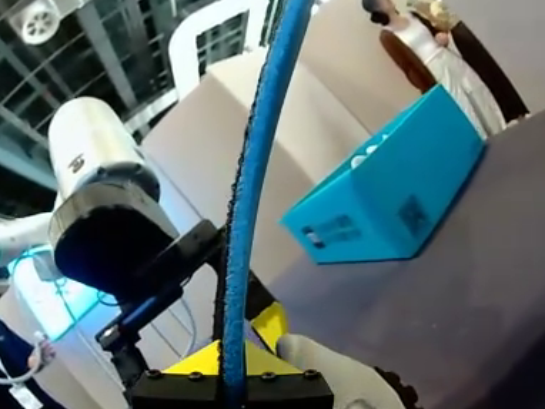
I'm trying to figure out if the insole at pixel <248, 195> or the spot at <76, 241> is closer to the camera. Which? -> The insole at pixel <248, 195>
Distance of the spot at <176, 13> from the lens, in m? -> 4.329m
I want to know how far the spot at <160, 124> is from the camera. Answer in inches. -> 74.4in
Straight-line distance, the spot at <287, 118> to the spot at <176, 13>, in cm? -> 415.8cm
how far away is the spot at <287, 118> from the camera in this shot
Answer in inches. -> 72.3in
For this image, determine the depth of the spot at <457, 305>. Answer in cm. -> 21.9cm
